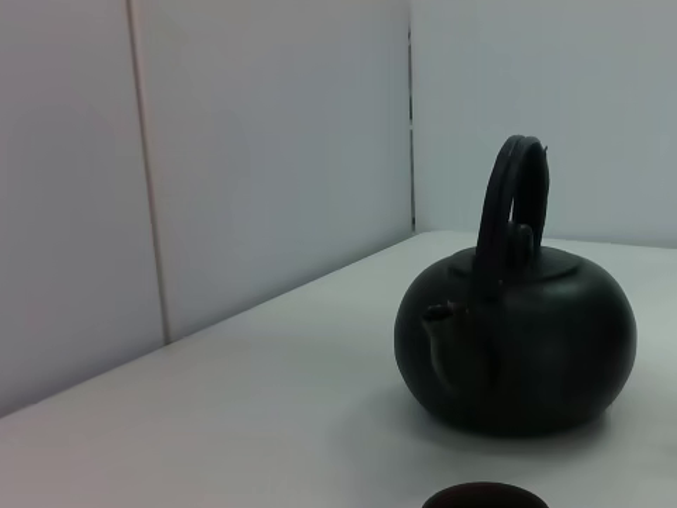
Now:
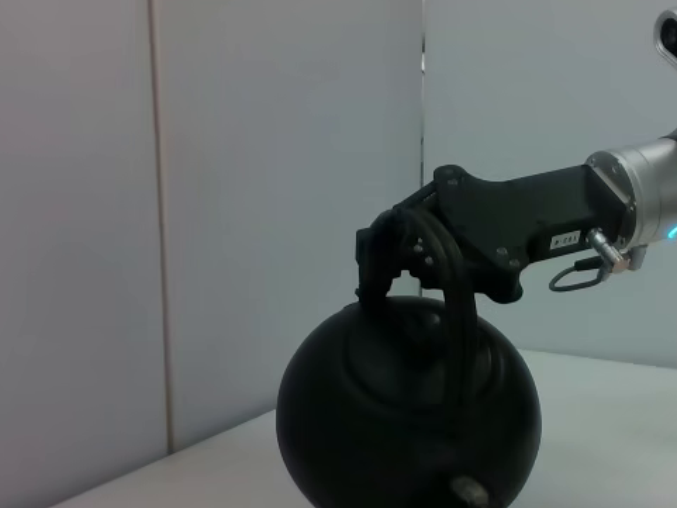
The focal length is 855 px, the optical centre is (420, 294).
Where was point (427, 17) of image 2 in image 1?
out of view
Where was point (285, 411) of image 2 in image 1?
moved
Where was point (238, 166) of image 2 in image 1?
[217, 49]
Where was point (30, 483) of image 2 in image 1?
[28, 374]
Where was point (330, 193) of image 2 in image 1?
[314, 78]
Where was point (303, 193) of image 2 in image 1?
[286, 78]
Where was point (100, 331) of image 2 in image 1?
[86, 222]
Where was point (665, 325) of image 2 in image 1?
[660, 205]
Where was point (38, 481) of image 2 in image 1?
[36, 373]
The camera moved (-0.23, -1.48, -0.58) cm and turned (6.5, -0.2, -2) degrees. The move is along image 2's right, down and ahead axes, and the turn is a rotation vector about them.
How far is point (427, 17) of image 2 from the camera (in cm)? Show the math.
In image 1: out of view, so can't triangulate
Depth by eye ≈ 92.4 cm
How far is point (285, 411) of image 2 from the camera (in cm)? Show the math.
In image 1: it moved, so can't triangulate
Depth by eye ≈ 37.6 cm
